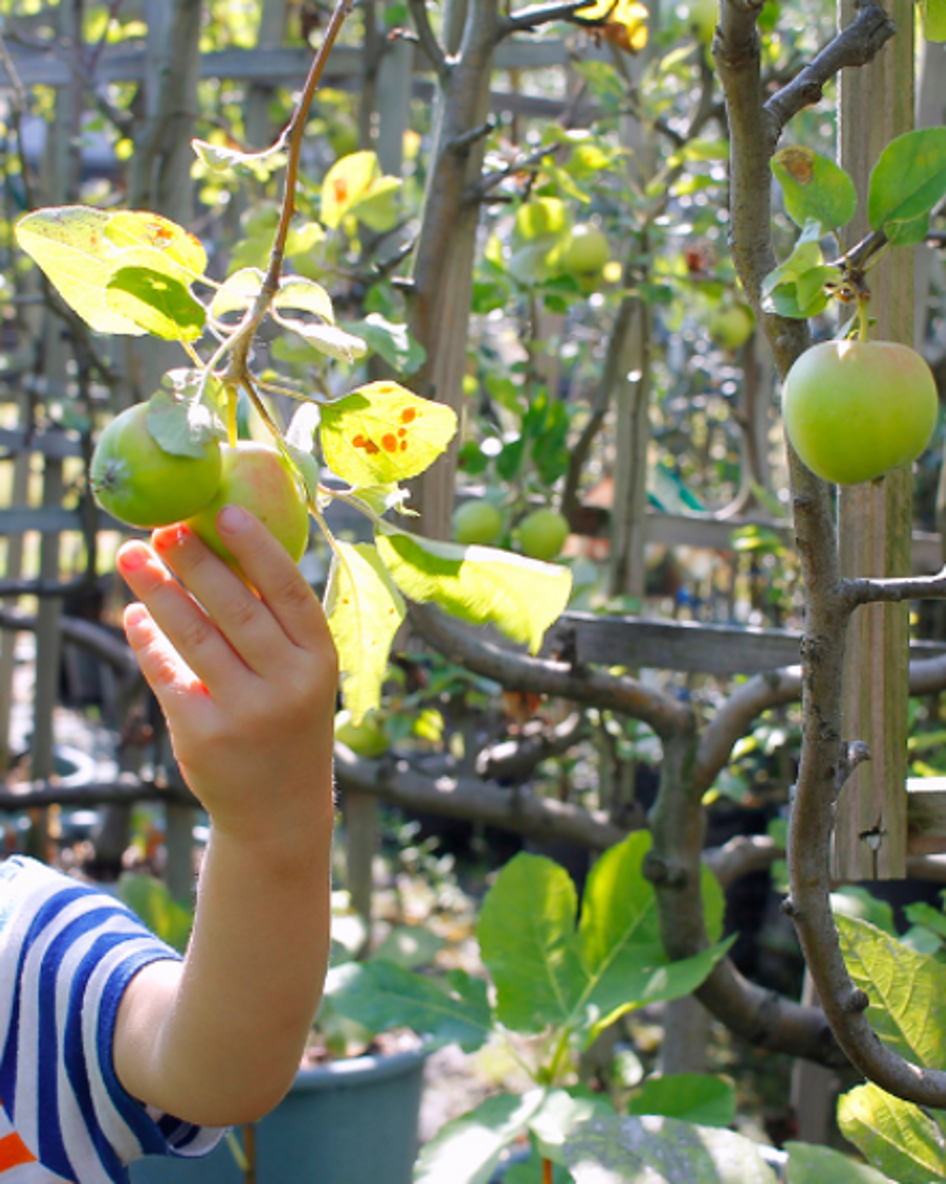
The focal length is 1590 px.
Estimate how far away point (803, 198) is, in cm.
59.8
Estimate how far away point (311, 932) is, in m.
0.698
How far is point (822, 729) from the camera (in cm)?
60.8
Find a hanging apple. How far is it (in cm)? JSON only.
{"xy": [859, 407], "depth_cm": 58.3}
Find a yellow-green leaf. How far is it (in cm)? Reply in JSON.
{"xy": [478, 583], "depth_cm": 58.6}
